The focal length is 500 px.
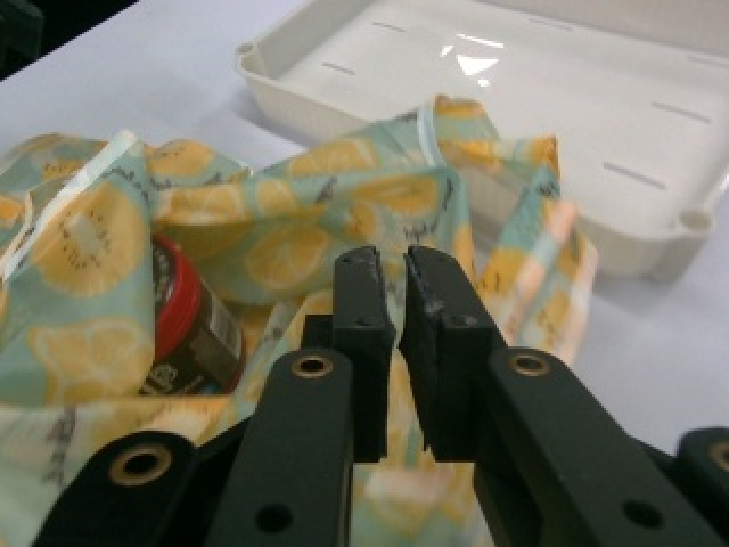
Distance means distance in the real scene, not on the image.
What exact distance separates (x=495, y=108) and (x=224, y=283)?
216 millimetres

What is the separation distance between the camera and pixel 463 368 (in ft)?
0.250

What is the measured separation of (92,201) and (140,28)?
413 millimetres

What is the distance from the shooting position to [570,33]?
36.8cm

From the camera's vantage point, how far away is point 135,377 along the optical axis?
0.177 m

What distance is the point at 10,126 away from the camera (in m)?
0.441

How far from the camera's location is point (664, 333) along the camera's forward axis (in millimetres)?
229

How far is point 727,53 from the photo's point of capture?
32.1 centimetres

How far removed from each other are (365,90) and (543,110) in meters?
0.130

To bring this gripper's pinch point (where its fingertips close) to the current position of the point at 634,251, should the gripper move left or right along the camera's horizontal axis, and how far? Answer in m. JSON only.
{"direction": "right", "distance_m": 0.116}

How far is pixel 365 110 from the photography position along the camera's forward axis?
35.9 cm

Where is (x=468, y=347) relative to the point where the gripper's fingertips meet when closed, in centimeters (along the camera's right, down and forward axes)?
(0.7, 0.5, -3.7)

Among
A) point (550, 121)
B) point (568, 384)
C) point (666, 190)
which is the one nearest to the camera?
point (568, 384)

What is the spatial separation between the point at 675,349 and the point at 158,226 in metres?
0.239

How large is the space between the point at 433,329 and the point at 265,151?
0.307 meters

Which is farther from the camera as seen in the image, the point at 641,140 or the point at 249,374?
the point at 641,140

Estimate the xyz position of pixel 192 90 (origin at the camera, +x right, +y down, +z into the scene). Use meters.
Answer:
(-0.146, -0.156, 0.420)

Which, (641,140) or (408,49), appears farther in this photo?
(408,49)

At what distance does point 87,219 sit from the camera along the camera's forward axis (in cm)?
18.6

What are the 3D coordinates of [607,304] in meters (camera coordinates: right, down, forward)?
(0.119, 0.015, 0.243)

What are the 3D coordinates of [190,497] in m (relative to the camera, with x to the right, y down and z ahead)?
(-0.018, 0.024, 0.052)

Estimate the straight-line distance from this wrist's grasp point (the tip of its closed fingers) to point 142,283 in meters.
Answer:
0.123

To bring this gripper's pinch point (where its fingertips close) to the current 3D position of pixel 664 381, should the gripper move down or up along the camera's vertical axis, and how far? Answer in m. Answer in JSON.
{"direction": "down", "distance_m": 0.041}

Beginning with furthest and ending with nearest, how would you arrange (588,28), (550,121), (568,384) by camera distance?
(588,28) → (550,121) → (568,384)

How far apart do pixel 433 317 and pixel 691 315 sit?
0.692ft

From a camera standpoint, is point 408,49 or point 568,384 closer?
point 568,384

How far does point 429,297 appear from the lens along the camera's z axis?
0.083 meters
